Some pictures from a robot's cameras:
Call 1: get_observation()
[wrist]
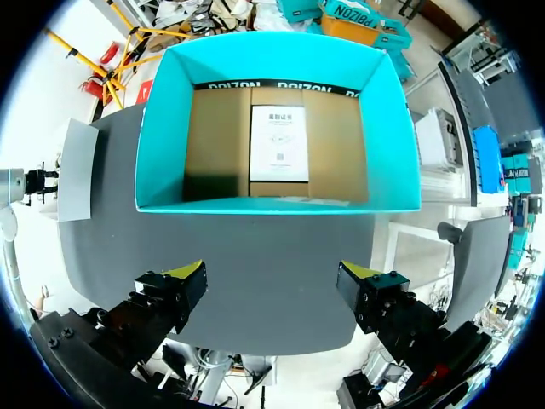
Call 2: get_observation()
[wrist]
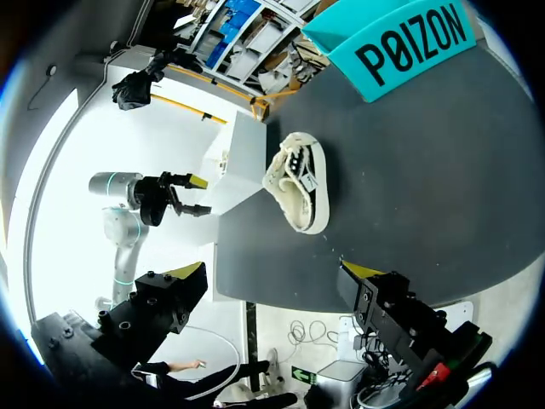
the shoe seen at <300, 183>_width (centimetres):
13.5
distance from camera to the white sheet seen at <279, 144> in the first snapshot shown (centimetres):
34.8
